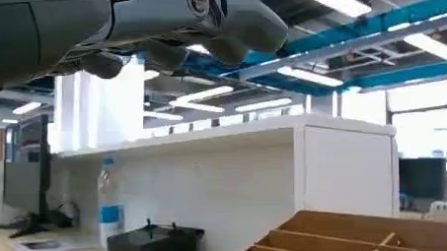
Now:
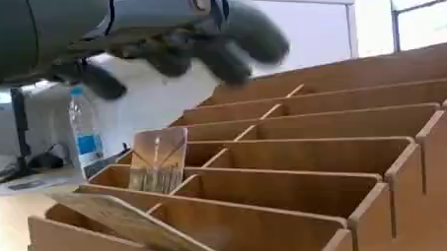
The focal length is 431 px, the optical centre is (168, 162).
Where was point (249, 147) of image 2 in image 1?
out of view
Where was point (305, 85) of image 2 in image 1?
[396, 234]
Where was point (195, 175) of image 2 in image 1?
out of view
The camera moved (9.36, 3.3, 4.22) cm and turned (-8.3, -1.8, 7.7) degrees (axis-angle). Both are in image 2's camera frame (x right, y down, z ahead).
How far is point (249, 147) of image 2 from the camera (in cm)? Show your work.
Same point in image 1: out of view, so can't triangulate
Estimated depth ≈ 23.2 cm
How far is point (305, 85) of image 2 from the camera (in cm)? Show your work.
Same point in image 1: (396, 234)
Lens distortion: small
With the camera's turn undone = (396, 234) rotated by (8.3, 1.8, -7.7) degrees = (415, 140)
Parallax in x = 415 − 305 = 110 px
Pixels from centre = 415 − 168 = 247 px
Depth = (focal length × move right − pixels from centre × move ahead) / parallax = (431 × 9.36 − 247 × 4.22) / 110 = (4034.16 − 1042.34) / 110 = 2991.82 / 110 = 27.2 cm
